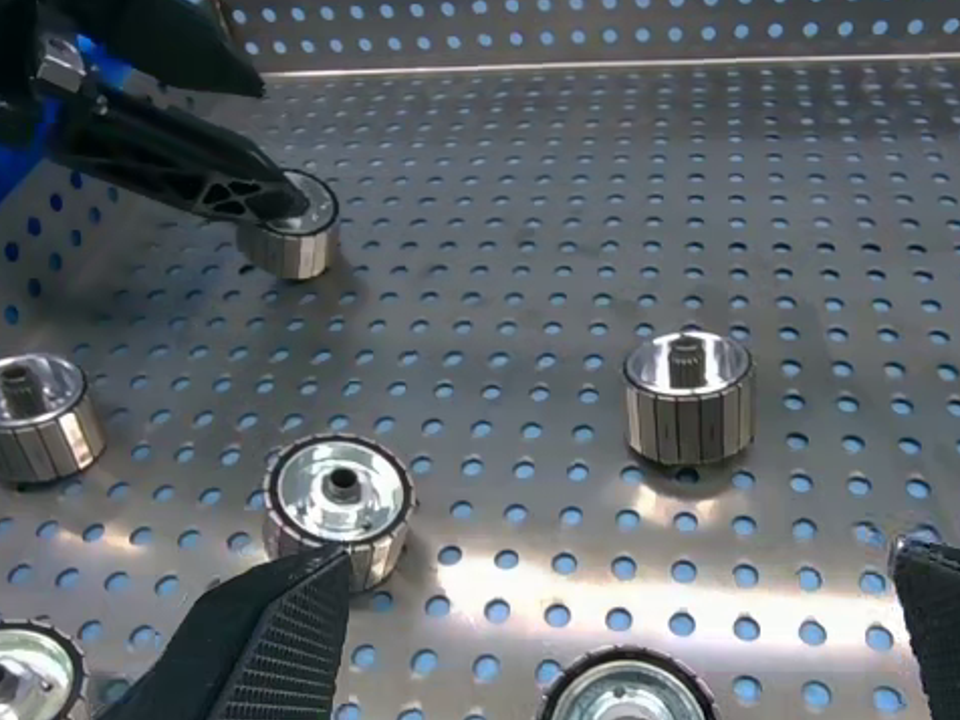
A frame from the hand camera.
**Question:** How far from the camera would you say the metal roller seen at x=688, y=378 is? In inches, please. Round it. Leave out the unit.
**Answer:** 9

